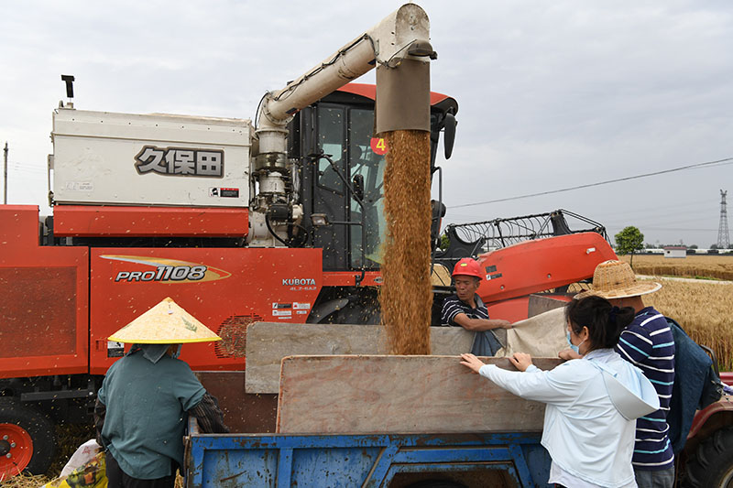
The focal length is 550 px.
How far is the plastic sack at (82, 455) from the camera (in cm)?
308.6
